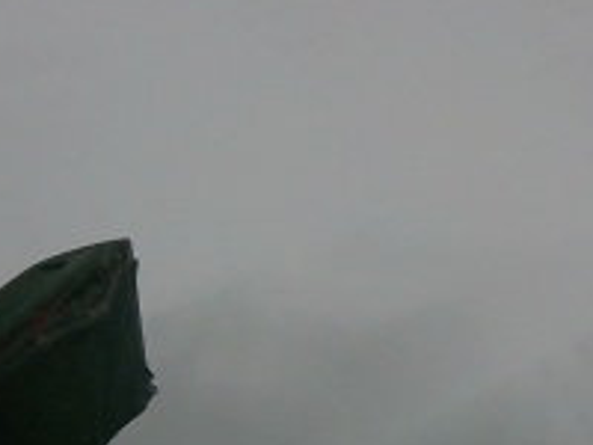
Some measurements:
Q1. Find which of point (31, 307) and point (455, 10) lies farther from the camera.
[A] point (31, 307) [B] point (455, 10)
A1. [B] point (455, 10)

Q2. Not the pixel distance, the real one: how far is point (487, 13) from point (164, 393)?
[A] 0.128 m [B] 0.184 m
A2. [B] 0.184 m

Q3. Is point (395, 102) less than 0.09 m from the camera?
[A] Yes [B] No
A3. [B] No

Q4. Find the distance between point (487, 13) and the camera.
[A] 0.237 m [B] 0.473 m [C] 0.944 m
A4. [A] 0.237 m

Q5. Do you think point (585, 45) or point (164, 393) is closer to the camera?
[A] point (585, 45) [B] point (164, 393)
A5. [B] point (164, 393)

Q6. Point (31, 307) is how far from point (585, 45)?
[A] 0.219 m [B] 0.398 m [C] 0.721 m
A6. [A] 0.219 m

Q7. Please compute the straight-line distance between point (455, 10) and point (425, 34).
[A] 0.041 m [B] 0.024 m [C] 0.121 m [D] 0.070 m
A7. [B] 0.024 m

